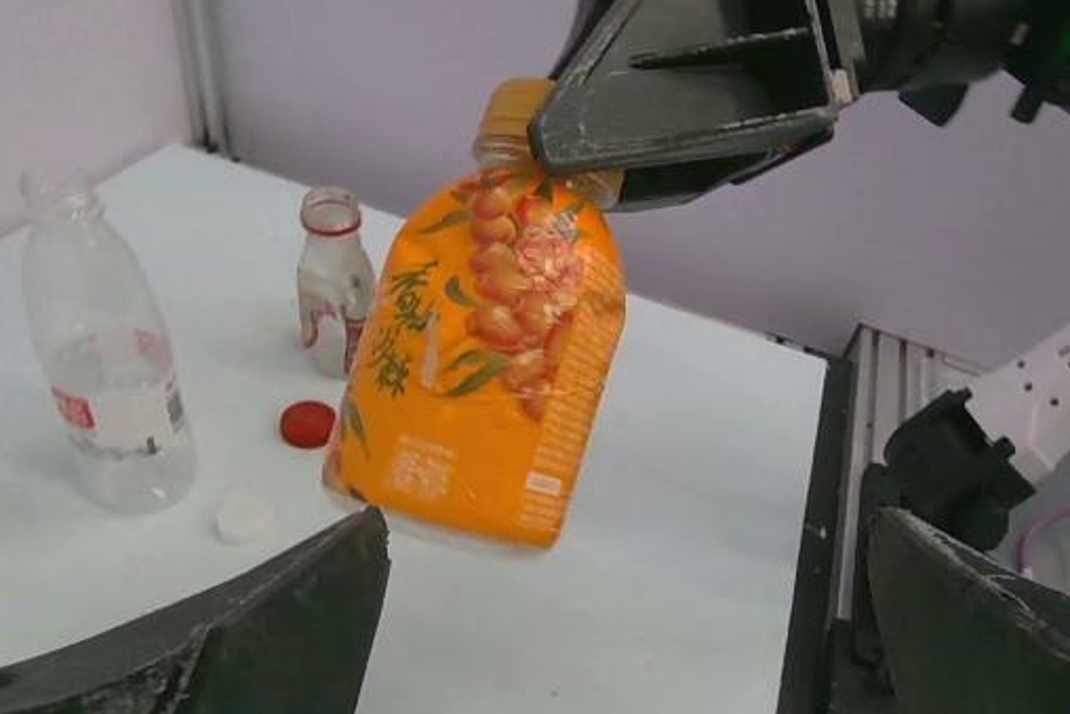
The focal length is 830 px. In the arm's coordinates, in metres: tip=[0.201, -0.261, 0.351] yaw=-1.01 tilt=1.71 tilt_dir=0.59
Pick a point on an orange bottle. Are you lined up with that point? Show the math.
Orange bottle: pixel (489, 340)
Going straight down, the gripper lands: below the picture
Offset right in the picture ≈ -0.030 m
Offset up in the picture ≈ 0.047 m
Picture right, in the arm's axes = (cos(yaw), sin(yaw)) = (cos(-1.01), sin(-1.01)) = (0.532, -0.847)
Picture up, in the arm's axes = (-sin(yaw), cos(yaw)) = (0.847, 0.532)
Move = offset right × picture right + offset up × picture up = -0.030 × (0.532, -0.847) + 0.047 × (0.847, 0.532) = (0.024, 0.050) m
Goal = tip + move = (0.201, -0.261) + (0.024, 0.050) = (0.225, -0.211) m
Length of the move = √(0.024² + 0.050²) = 0.055 m
Lined up (within 0.02 m)? 0.055 ≥ 0.02, so no
